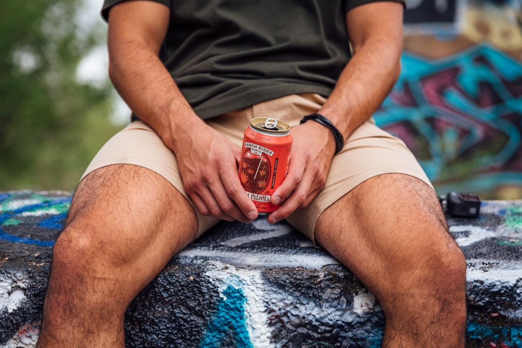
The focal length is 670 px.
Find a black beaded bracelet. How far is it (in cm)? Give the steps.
Position in the image: (328, 125)
Endpoints: (311, 113), (344, 144)
Apparent span = sqrt((344 - 311)^2 + (144 - 113)^2) = 45 px
Actual span ≈ 6.4 cm
Depth = focal length * actual span / apparent span = 670 * 6.4 / 45 = 95.3 cm
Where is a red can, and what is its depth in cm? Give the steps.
Position in the image: (264, 160)
Endpoints: (259, 212), (269, 118)
Apparent span = sqrt((269 - 259)^2 + (212 - 118)^2) = 95 px
Actual span ≈ 11.8 cm
Depth = focal length * actual span / apparent span = 670 * 11.8 / 95 = 83.2 cm
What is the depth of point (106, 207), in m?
0.834
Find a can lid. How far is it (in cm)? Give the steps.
Position in the image: (270, 125)
Endpoints: (250, 122), (289, 128)
Apparent span = sqrt((289 - 250)^2 + (128 - 122)^2) = 39 px
Actual span ≈ 5.0 cm
Depth = focal length * actual span / apparent span = 670 * 5.0 / 39 = 85.9 cm
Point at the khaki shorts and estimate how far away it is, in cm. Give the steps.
Position in the image: (288, 109)
Endpoints: (103, 148), (416, 161)
Apparent span = sqrt((416 - 103)^2 + (161 - 148)^2) = 313 px
Actual span ≈ 44.7 cm
Depth = focal length * actual span / apparent span = 670 * 44.7 / 313 = 95.7 cm
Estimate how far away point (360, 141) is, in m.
0.993
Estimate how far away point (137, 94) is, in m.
0.987
